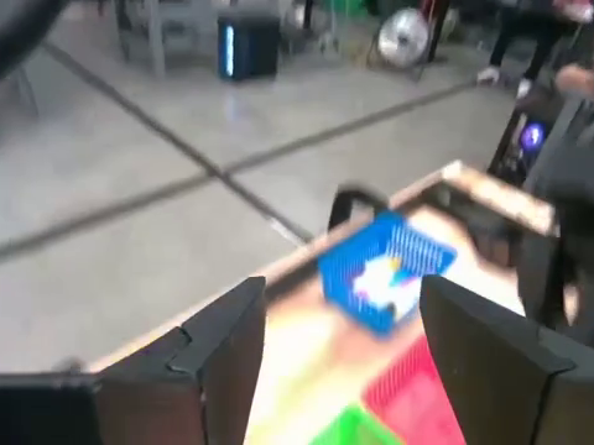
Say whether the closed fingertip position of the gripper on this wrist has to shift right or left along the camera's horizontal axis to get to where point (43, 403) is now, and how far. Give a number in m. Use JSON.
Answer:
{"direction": "left", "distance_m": 0.036}

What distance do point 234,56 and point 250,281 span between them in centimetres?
368.3

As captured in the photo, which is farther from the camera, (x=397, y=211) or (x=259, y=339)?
(x=397, y=211)

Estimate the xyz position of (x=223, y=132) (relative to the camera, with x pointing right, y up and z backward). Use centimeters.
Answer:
(-50.6, 61.9, -279.1)

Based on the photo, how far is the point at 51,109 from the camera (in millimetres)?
2800

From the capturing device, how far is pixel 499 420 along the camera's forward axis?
7.0cm

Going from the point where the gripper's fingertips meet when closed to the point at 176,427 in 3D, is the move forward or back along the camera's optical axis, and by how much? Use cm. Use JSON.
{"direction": "back", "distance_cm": 5.8}

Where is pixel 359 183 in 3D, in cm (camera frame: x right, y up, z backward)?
(37.4, 23.2, -239.0)

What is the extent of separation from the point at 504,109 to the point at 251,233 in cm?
287.5

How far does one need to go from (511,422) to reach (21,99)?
3.538m

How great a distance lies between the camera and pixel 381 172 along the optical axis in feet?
8.287

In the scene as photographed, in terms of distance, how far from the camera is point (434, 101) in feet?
11.745

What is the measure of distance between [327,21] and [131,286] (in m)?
4.379

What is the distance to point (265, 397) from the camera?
0.382 meters

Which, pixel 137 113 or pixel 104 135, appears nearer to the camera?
pixel 104 135

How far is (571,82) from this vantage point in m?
1.489

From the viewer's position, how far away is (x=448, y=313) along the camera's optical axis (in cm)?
8.8

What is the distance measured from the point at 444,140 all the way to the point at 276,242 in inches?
70.64

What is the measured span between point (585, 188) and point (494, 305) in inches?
6.39

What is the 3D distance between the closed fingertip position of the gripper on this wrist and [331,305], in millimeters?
380

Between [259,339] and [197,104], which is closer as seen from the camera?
[259,339]

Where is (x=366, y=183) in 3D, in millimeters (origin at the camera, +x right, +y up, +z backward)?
(420, 233, -2397)

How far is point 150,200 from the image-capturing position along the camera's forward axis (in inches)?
81.35

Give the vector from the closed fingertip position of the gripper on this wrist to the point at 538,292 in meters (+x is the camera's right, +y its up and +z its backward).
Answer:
(0.133, -0.022, -0.127)

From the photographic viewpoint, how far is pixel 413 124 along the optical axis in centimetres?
318.7

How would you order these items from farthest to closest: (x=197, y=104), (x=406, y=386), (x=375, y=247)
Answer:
(x=197, y=104), (x=375, y=247), (x=406, y=386)

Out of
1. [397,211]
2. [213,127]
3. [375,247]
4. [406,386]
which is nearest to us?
[406,386]
